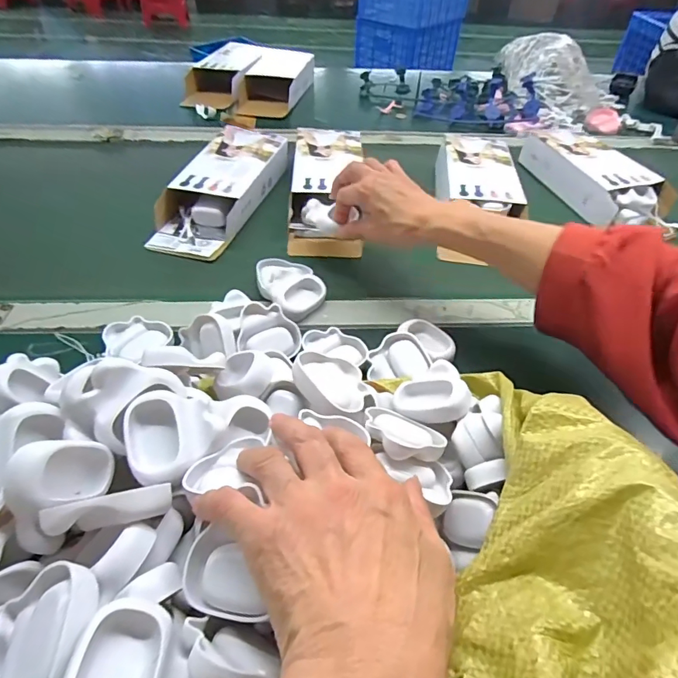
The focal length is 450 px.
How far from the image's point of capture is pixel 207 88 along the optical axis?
2.881 feet

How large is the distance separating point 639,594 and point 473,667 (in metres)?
0.072

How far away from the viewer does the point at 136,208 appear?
760 millimetres

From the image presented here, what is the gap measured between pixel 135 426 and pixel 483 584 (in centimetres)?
22.9

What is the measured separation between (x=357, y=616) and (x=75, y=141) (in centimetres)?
82.1

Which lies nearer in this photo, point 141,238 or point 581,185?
point 581,185

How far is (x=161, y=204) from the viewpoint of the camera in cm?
56.7

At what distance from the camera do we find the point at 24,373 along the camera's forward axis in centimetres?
34.2

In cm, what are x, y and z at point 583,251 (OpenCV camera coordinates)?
(19.5, -7.0, 36.3)

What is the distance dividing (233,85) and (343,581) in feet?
2.917

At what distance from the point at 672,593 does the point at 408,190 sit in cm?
38.1

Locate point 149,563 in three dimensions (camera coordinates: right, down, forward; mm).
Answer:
(-101, 119, 241)

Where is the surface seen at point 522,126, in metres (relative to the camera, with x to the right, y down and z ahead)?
(0.325, -0.376, 0.802)

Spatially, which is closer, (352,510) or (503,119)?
(352,510)

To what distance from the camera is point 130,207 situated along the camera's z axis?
0.757 meters

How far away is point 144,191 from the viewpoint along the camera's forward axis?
0.757m

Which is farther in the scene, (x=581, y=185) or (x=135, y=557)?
(x=581, y=185)

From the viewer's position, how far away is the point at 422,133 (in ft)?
2.656

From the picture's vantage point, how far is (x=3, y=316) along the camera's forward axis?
46.2cm

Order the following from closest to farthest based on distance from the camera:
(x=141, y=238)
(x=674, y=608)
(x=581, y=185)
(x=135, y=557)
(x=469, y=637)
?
(x=674, y=608)
(x=469, y=637)
(x=135, y=557)
(x=581, y=185)
(x=141, y=238)

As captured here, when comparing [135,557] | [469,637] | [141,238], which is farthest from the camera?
[141,238]

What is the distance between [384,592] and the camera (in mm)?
181

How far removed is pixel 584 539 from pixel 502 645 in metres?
0.059
